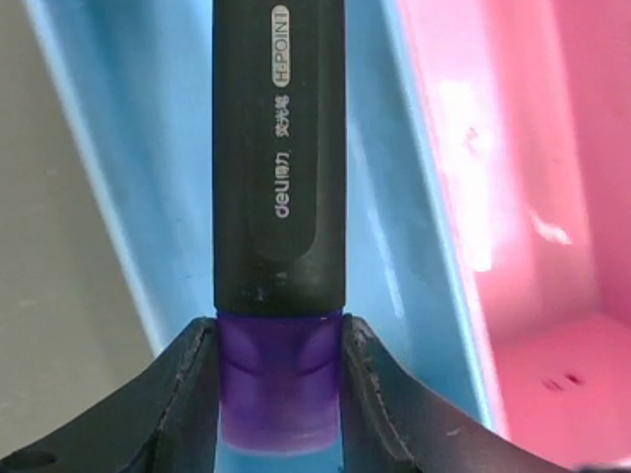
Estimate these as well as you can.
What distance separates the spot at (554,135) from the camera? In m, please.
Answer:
0.232
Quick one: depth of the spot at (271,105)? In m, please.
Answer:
0.124
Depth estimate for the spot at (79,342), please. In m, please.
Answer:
0.221
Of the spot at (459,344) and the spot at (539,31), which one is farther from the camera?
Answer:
spot at (539,31)
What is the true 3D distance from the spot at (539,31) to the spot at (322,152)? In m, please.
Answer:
0.129
